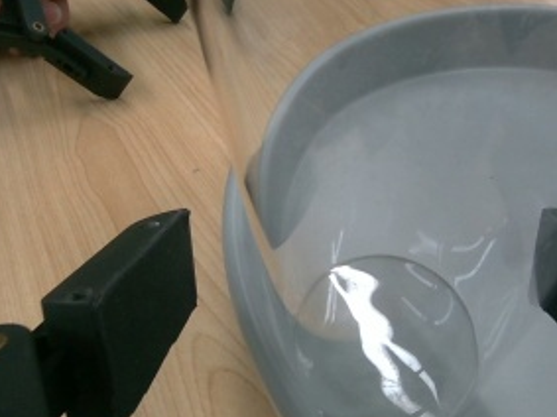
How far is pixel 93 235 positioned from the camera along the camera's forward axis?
197mm

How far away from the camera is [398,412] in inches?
4.73

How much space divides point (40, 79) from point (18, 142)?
0.061m

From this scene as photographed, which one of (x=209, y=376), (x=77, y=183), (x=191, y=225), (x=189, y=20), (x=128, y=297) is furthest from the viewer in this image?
(x=189, y=20)

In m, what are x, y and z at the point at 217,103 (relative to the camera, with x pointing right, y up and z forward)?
(-0.034, 0.061, 0.253)

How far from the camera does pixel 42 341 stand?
2.67 inches

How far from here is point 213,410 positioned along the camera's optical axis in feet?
0.470

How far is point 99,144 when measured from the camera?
238 mm

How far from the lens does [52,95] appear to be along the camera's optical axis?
0.892 feet

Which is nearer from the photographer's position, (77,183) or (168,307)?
(168,307)

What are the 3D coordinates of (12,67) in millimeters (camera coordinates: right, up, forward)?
(-170, 91, 297)

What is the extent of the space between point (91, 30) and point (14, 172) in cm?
14.5

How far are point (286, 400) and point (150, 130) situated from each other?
7.16 inches

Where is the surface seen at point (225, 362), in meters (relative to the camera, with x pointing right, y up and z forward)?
(-0.018, -0.054, 0.153)

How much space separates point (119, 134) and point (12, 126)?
0.204 ft

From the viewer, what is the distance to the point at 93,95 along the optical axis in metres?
0.269

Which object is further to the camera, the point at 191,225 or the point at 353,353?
the point at 191,225

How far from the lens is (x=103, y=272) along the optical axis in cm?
7.2

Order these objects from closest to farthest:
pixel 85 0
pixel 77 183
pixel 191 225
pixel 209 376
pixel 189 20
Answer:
pixel 209 376 → pixel 191 225 → pixel 77 183 → pixel 189 20 → pixel 85 0

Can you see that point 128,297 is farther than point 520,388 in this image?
No

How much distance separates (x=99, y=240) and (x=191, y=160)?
2.28 inches

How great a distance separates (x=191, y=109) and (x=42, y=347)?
20.0 cm

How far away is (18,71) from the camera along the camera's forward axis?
29.3 centimetres
